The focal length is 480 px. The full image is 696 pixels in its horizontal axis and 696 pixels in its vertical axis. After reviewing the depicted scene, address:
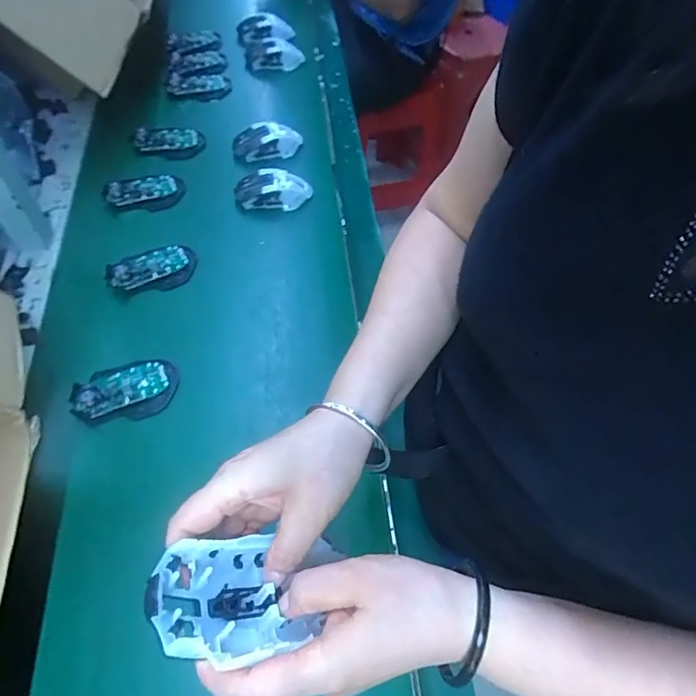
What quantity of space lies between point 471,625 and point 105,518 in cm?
41.1

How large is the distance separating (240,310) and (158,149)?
1.181 ft

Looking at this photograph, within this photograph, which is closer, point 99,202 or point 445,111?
point 99,202

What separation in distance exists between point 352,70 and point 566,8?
1.235 meters

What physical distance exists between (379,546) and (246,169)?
59.4cm

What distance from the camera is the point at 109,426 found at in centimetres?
53.9

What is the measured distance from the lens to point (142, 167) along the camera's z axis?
758 mm

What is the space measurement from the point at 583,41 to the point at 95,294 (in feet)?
2.021

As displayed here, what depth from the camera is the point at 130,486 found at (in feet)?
1.696

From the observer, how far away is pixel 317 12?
1047 mm

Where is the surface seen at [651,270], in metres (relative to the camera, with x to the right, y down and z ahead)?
(0.133, -0.034, 0.213)

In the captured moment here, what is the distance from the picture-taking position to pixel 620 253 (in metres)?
0.219

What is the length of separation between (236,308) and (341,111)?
47.7cm

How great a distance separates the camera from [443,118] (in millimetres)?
1612

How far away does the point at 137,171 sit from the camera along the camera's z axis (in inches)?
29.74

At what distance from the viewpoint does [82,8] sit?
802 mm

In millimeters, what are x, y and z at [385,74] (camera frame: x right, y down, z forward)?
(106, -780, 1386)

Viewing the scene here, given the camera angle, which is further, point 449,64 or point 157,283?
point 449,64

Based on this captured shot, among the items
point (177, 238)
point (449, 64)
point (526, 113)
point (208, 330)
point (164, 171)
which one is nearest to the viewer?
point (526, 113)

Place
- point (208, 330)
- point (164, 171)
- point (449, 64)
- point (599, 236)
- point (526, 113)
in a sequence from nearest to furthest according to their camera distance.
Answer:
point (599, 236) → point (526, 113) → point (208, 330) → point (164, 171) → point (449, 64)

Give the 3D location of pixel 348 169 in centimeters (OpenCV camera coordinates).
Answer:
(0.1, -29.7, 80.5)

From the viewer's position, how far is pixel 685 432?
8.28 inches

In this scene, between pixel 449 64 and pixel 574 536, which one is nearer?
pixel 574 536
